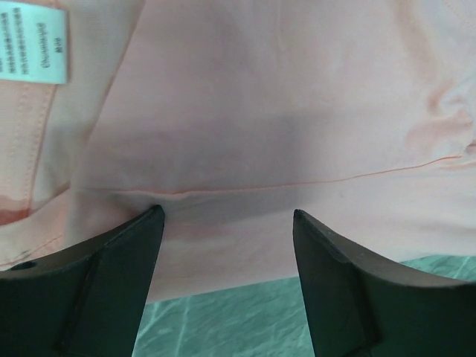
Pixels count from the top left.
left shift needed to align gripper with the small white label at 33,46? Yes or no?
Yes.
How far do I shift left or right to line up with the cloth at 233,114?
0.4 centimetres right.
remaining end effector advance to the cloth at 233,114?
3.4 centimetres.
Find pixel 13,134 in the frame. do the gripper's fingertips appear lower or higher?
Lower.
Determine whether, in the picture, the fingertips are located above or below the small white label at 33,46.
Below.
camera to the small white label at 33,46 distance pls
10.6 centimetres.
